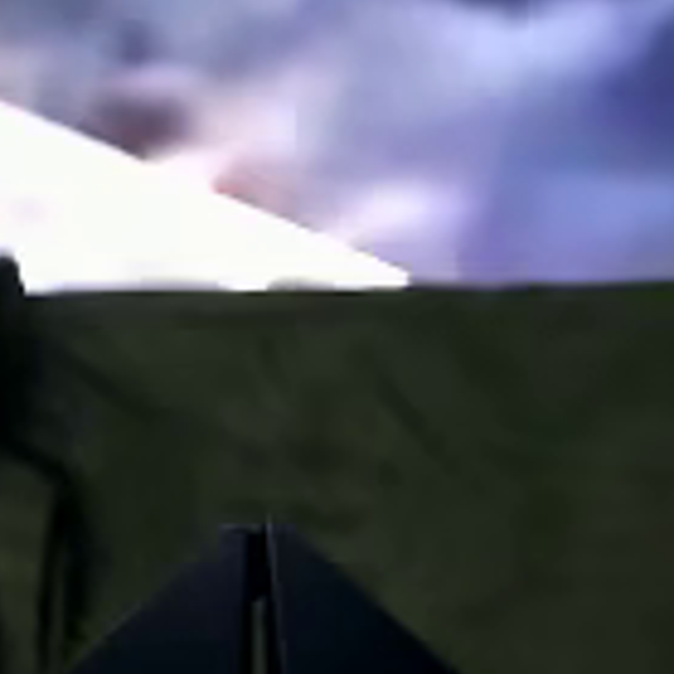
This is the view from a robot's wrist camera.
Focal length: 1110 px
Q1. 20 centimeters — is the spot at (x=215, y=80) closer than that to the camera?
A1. No

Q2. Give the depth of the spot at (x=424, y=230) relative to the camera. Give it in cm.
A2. 39.8

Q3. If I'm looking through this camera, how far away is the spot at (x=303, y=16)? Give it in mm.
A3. 416

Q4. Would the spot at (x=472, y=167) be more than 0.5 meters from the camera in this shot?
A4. No

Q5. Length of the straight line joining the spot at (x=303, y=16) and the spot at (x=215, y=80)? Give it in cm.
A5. 4.0

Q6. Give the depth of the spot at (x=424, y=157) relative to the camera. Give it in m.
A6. 0.400

